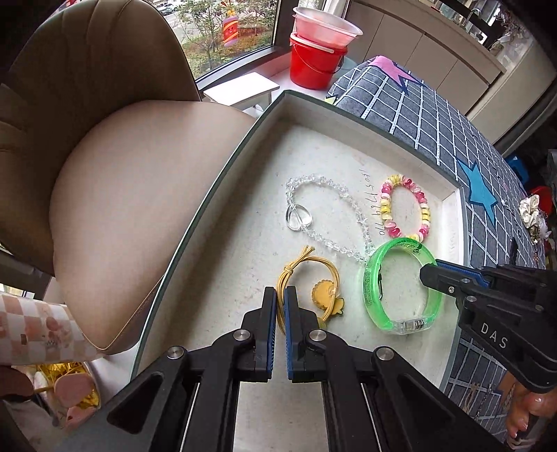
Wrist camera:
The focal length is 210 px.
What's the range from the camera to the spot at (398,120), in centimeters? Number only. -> 23.4
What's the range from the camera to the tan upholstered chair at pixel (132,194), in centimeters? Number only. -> 27.3
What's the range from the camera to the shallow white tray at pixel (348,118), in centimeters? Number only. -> 16.7
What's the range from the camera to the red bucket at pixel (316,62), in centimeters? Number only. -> 86.7
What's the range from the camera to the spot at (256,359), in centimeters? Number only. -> 6.9
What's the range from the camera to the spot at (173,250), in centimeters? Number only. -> 25.5
